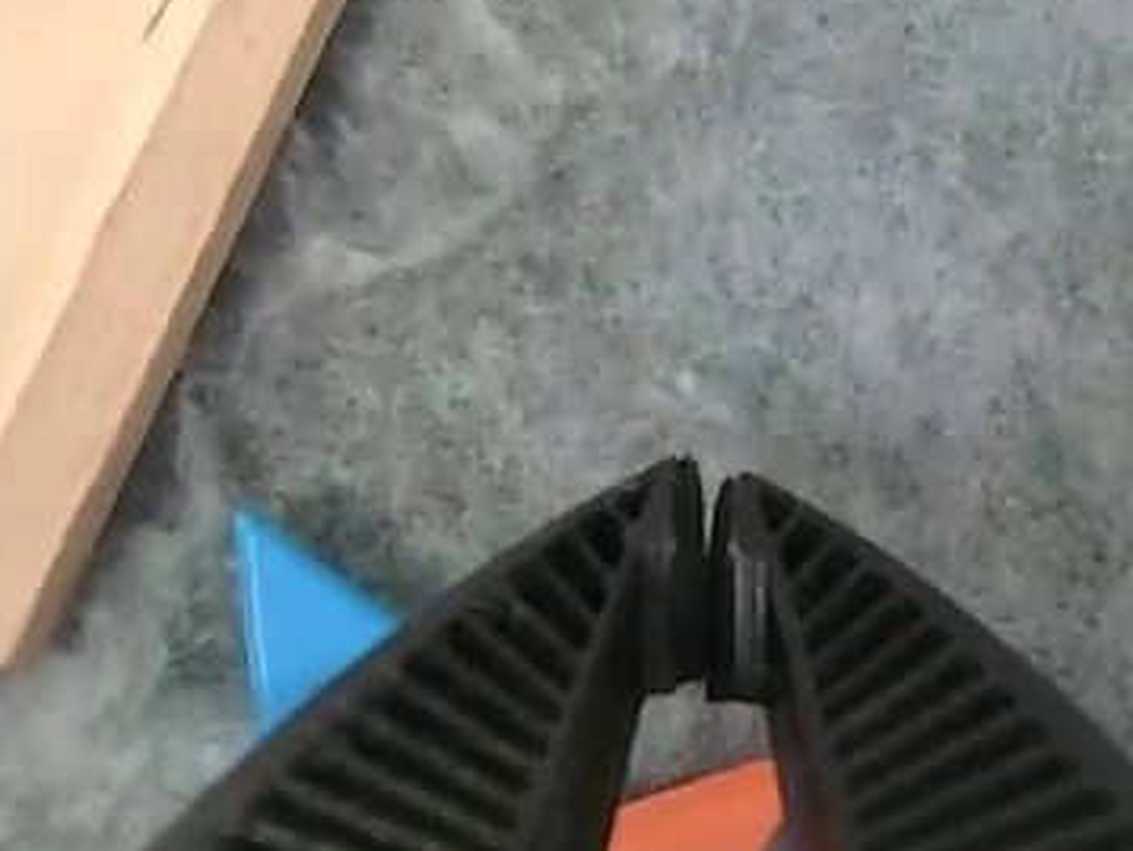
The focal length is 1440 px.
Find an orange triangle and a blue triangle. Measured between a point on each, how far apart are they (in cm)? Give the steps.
Orange triangle: pixel (690, 839), depth ~ 14.3 cm
Blue triangle: pixel (309, 623), depth ~ 13.9 cm
Gap across the image ~ 4.3 cm
Depth gap = 14.3 - 13.9 = 0.4 cm
Distance = sqrt(gap across the image**2 + depth gap**2) = sqrt(4.3**2 + 0.4**2) = 4.3 cm
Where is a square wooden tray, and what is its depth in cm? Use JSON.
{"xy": [55, 14], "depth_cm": 15.3}
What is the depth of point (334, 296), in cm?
15.5
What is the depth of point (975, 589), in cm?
16.2
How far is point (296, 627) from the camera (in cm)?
13.8
